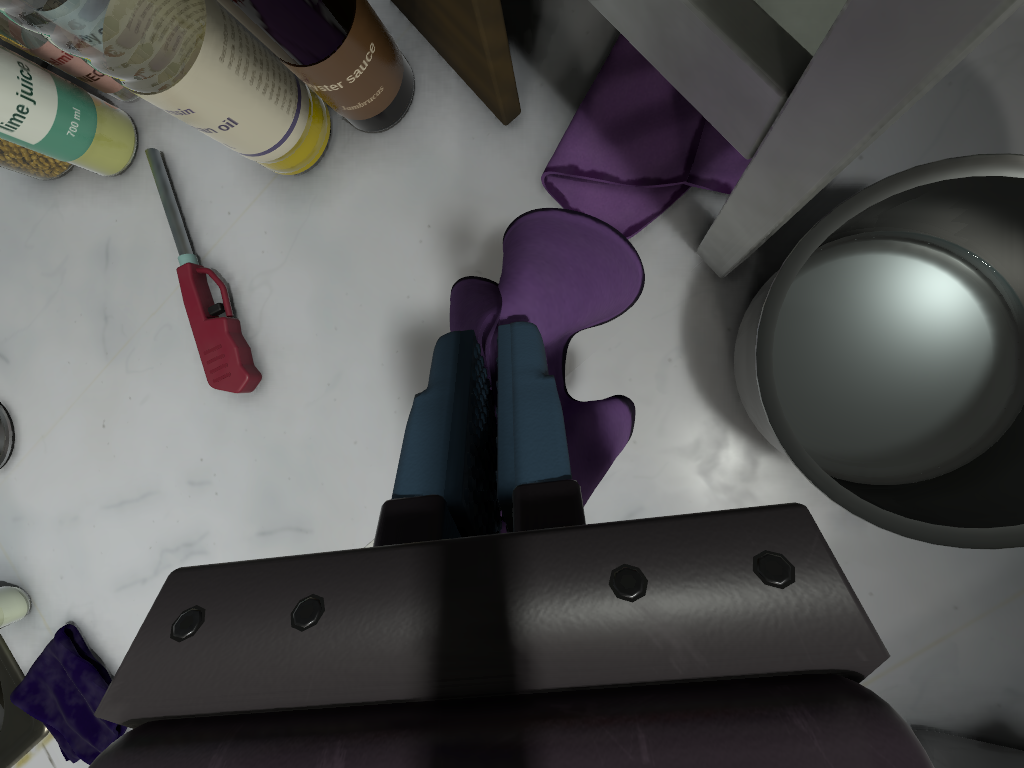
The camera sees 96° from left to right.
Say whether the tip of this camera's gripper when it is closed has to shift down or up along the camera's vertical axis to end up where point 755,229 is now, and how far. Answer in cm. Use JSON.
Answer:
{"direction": "up", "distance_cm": 7.7}

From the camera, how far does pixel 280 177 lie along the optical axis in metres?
0.42

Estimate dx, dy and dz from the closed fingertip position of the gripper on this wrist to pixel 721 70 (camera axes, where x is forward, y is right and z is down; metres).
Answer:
(0.037, 0.080, -0.113)

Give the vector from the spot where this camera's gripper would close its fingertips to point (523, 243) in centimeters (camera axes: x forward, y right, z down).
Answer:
(3.1, 0.8, -4.8)

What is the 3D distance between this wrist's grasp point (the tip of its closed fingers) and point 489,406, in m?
0.01

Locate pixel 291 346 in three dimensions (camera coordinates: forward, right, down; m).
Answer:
(0.421, -0.200, -0.034)

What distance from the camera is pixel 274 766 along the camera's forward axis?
5.0cm

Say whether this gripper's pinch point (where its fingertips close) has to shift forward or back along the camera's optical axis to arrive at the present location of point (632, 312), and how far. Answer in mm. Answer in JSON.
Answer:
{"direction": "forward", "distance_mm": 220}

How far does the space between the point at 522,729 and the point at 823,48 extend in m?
0.17

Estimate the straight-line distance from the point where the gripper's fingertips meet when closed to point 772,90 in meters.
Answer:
0.13

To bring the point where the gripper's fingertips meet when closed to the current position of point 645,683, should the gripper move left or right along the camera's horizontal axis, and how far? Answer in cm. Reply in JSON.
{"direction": "right", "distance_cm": 1.9}

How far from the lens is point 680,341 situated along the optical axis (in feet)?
1.13

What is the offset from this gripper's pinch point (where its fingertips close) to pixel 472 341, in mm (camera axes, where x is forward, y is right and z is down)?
(-16, -6, -9)

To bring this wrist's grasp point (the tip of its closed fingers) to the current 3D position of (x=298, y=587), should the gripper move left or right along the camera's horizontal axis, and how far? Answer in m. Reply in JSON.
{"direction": "left", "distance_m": 0.027}

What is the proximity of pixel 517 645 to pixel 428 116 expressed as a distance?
16.60 inches

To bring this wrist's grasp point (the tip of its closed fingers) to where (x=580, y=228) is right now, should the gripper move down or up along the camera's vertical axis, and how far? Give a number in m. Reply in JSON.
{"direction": "up", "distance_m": 0.060}

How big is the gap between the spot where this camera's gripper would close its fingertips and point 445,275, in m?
0.27

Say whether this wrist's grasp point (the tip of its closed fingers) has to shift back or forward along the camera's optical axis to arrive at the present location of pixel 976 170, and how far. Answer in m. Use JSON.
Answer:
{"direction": "forward", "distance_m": 0.085}

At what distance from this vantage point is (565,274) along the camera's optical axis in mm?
156

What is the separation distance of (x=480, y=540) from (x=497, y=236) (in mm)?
338
